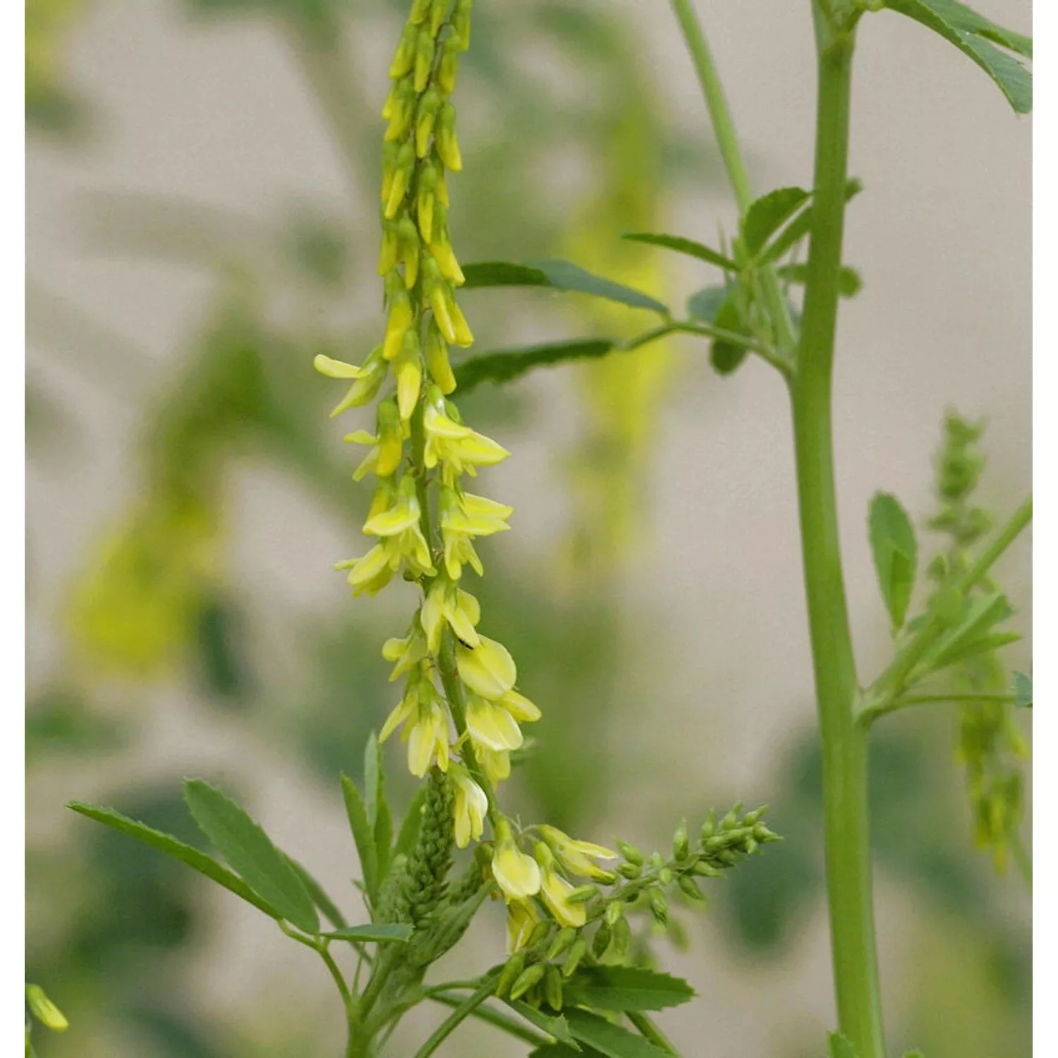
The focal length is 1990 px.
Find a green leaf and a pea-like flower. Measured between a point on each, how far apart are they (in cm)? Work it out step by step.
Green leaf: pixel (177, 852), depth ≈ 14.8 cm
Pea-like flower: pixel (513, 867), depth ≈ 14.7 cm
Offset across the image ≈ 2.5 cm
Depth offset = 14.8 − 14.7 = 0.1 cm
Straight-line distance = √(offset across the image² + depth offset²) = √(2.5² + 0.1²) = 2.5 cm
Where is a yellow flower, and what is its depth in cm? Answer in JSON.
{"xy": [402, 530], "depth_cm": 14.1}
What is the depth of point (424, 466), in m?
0.14
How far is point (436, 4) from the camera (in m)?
0.14
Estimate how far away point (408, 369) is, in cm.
14.4
